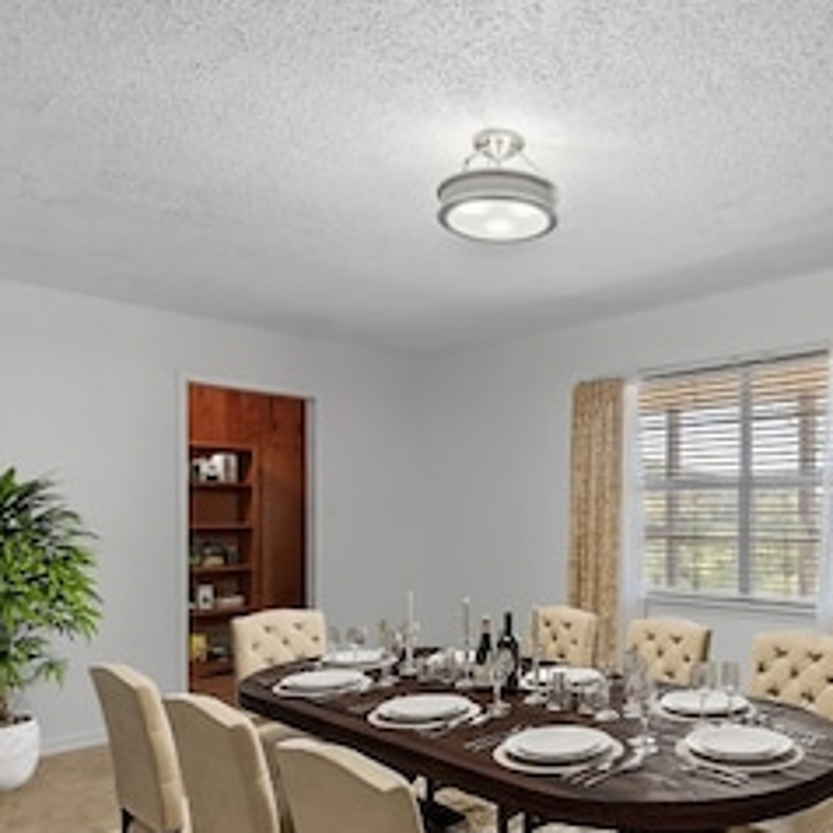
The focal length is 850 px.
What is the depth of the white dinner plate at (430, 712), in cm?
267.0
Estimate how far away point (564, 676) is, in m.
3.140
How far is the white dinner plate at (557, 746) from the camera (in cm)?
228.2
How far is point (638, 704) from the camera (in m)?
2.641
